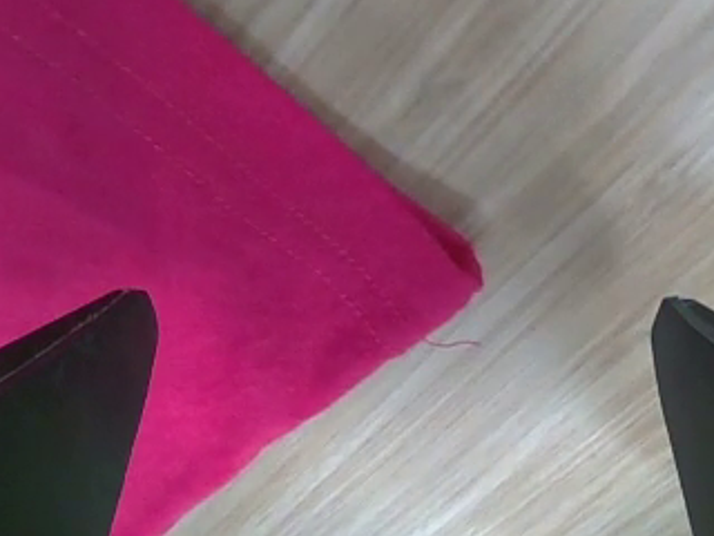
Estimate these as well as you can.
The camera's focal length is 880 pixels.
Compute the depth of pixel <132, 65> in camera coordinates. 13.9 centimeters
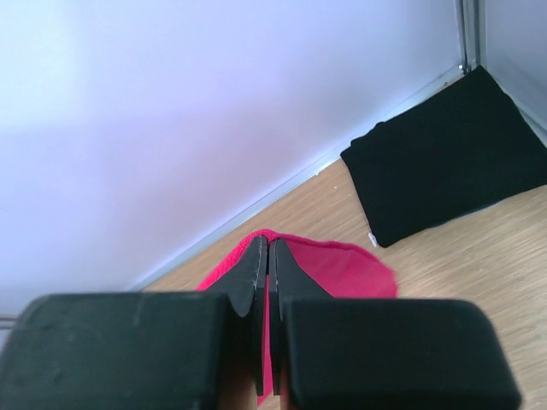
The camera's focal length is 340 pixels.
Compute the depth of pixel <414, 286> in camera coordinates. 54.2 centimeters
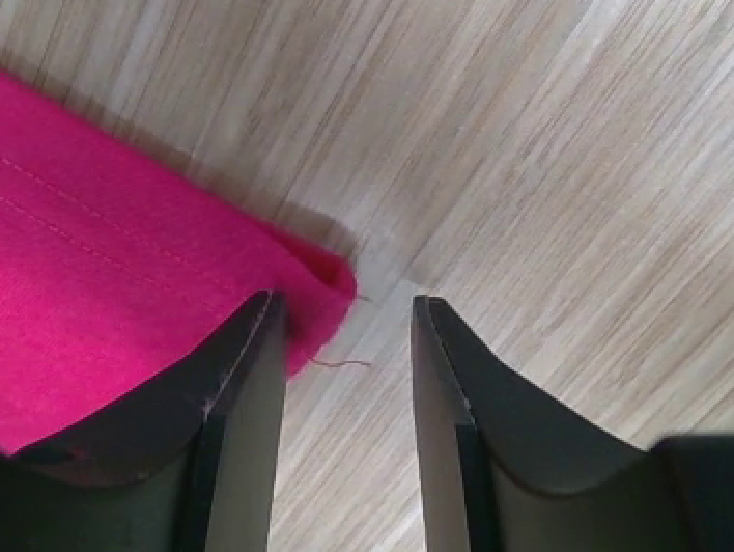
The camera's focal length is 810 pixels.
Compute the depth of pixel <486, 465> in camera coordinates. 7.9 centimeters
